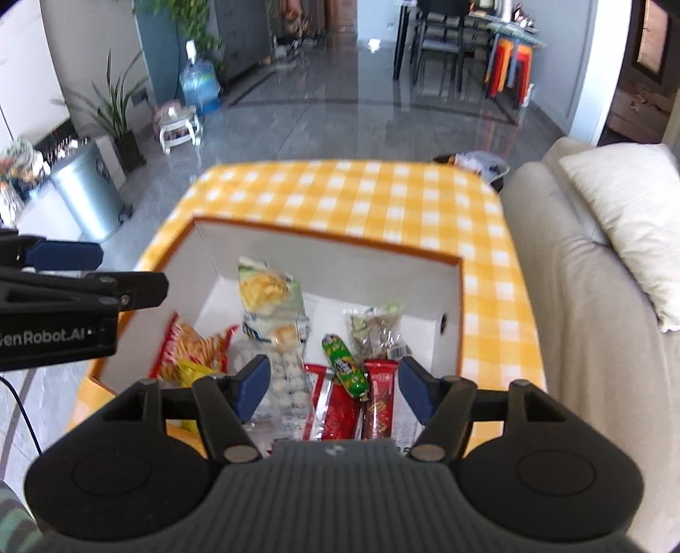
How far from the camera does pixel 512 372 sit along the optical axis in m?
0.319

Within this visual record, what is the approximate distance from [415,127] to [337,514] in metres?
1.911

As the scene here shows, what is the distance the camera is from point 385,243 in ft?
0.961

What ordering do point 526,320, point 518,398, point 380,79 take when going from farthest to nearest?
1. point 380,79
2. point 526,320
3. point 518,398

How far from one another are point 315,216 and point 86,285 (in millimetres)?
419

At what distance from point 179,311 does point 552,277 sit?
61.5cm

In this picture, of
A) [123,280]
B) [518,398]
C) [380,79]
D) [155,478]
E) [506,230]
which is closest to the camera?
[155,478]

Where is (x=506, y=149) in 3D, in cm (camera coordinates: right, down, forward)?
(98.0, -79.0, 151.3)

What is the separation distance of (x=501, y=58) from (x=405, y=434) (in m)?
2.604

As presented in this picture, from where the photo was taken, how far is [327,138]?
153.8 cm

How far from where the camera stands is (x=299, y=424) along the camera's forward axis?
0.273 m

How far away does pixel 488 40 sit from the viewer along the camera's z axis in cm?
215.2

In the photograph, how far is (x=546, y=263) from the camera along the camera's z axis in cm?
52.9

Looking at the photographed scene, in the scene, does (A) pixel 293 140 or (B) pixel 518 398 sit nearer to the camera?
(B) pixel 518 398

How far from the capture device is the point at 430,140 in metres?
1.525

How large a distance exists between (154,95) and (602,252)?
100.69 inches

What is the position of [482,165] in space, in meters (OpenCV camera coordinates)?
(0.444, -0.368, 0.846)

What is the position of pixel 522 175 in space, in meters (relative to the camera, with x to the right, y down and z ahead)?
(0.475, -0.285, 0.674)

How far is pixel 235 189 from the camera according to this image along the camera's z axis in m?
0.550

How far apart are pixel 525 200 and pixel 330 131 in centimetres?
123.8

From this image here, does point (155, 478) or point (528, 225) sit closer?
point (155, 478)

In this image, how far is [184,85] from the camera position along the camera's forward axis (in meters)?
1.720

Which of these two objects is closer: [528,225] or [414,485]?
[414,485]
